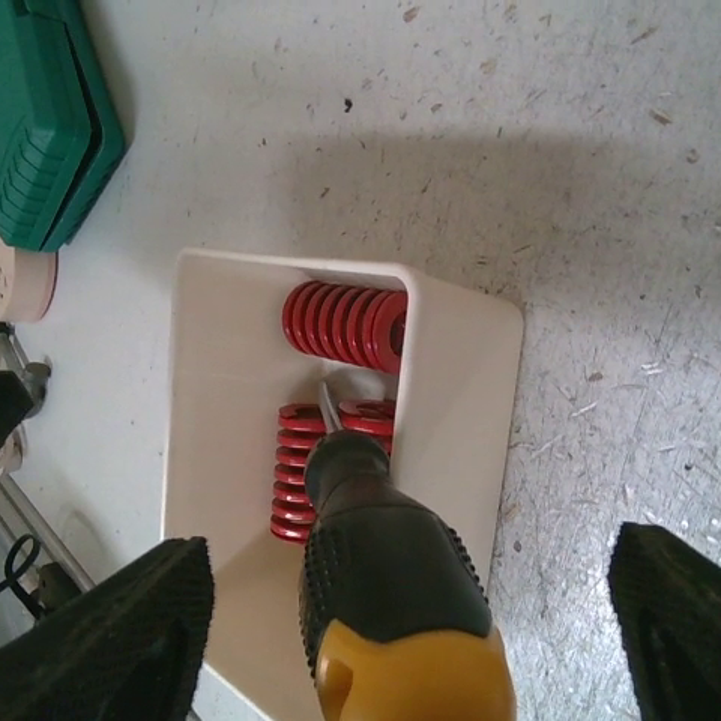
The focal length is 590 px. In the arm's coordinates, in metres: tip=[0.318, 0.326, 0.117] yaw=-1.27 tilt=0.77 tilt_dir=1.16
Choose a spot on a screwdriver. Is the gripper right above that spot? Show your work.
Screwdriver: pixel (401, 637)
Where the gripper would land: (400, 559)
Error right in the image ≈ 0.014 m
Error up in the image ≈ -0.002 m
Image right, in the arm's axes = (cos(yaw), sin(yaw)) = (cos(-1.27), sin(-1.27)) = (0.296, -0.955)
Image up, in the arm's axes = (-sin(yaw), cos(yaw)) = (0.955, 0.296)
Move = error right × image right + error up × image up = 0.014 × (0.296, -0.955) + (-0.002) × (0.955, 0.296) = (0.002, -0.014) m
Goal = tip + move = (0.318, 0.326) + (0.002, -0.014) = (0.320, 0.312) m
Length of the move = √(0.002² + (-0.014)²) = 0.014 m
Lined up (within 0.02 m)? 0.014 < 0.02, so yes
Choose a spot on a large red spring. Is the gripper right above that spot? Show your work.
Large red spring: pixel (347, 323)
Where the gripper would land: (400, 559)
Error right in the image ≈ -0.087 m
Error up in the image ≈ 0.047 m
Image right, in the arm's axes = (cos(yaw), sin(yaw)) = (cos(-1.27), sin(-1.27)) = (0.296, -0.955)
Image up, in the arm's axes = (-sin(yaw), cos(yaw)) = (0.955, 0.296)
Move = error right × image right + error up × image up = -0.087 × (0.296, -0.955) + 0.047 × (0.955, 0.296) = (0.019, 0.097) m
Goal = tip + move = (0.318, 0.326) + (0.019, 0.097) = (0.337, 0.423) m
Length of the move = √(0.019² + 0.097²) = 0.099 m
Lined up (within 0.02 m)? 0.099 ≥ 0.02, so no
